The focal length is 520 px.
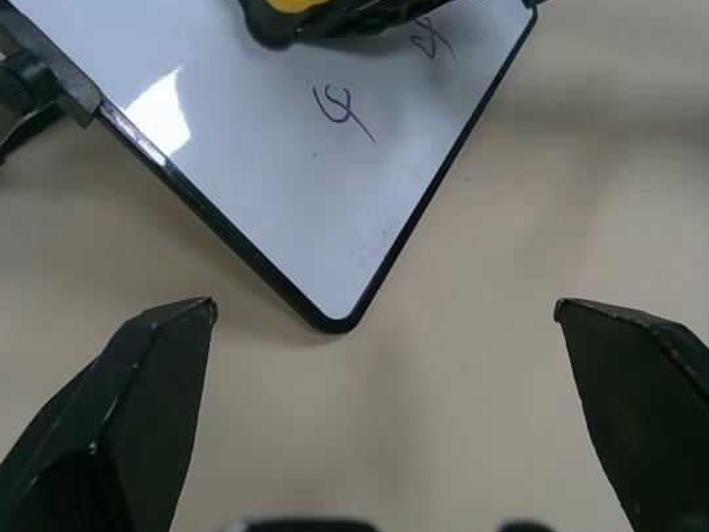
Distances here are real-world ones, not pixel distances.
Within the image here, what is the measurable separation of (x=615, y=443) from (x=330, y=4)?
6.00 inches

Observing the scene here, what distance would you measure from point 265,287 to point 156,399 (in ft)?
0.35

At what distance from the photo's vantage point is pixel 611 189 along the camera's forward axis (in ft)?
0.71

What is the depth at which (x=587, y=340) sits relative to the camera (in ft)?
0.31

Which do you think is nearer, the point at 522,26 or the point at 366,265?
the point at 366,265

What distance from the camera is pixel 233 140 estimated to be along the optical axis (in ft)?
0.49

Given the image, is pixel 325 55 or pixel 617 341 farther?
pixel 325 55

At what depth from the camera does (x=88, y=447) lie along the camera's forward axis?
0.06 m

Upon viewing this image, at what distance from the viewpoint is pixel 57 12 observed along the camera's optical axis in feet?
0.42

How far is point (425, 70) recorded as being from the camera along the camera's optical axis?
0.686ft

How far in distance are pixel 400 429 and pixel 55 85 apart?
12.8 centimetres

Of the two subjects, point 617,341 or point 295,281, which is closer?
point 617,341

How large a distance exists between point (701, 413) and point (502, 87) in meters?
0.21

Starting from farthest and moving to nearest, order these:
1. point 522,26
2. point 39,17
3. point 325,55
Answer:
point 522,26 > point 325,55 > point 39,17

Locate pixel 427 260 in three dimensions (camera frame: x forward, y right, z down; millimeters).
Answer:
(188, 26, -2)

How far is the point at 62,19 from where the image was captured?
0.13 metres

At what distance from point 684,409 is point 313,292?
0.338 ft

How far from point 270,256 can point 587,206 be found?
13.4cm

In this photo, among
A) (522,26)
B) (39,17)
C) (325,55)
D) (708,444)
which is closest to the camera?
(708,444)

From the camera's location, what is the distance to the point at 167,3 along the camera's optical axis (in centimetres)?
14.9

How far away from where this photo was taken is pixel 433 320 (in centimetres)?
17.5

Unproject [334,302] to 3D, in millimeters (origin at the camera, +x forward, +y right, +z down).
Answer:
(157, -6, 11)

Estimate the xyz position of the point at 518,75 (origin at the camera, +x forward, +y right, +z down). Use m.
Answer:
(0.251, 0.079, -0.092)
